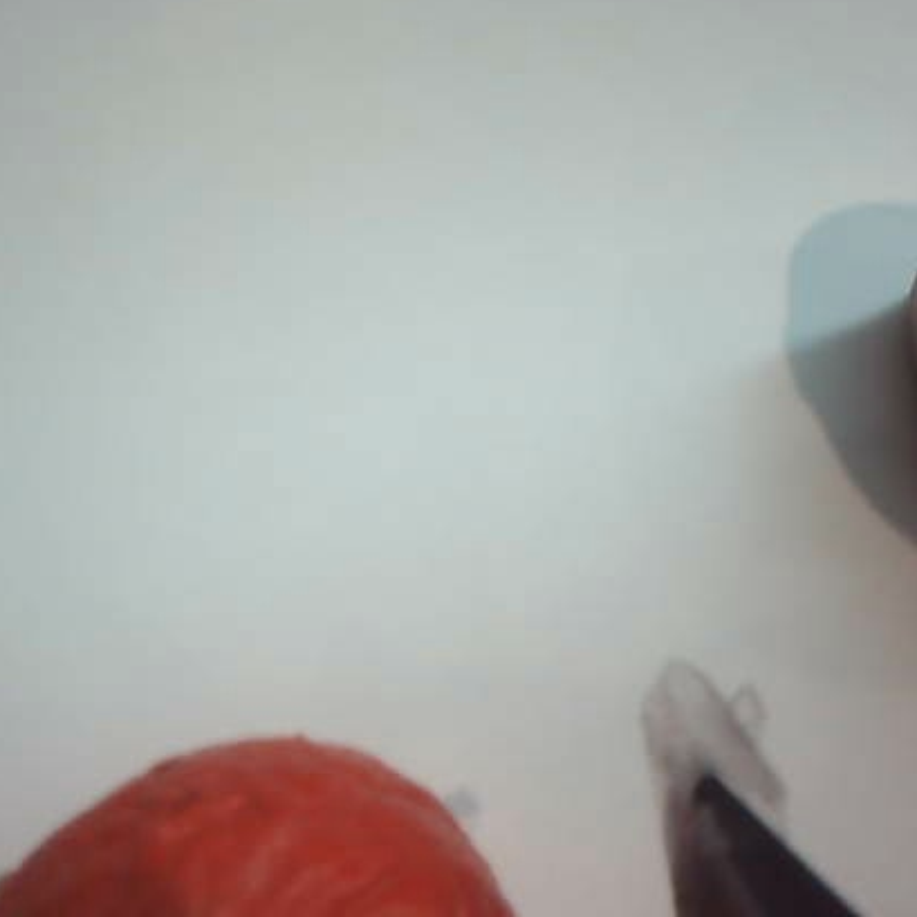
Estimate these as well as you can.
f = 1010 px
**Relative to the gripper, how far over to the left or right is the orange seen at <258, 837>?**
0.002 meters to the left.

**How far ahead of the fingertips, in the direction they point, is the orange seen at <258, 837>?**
0.007 meters.

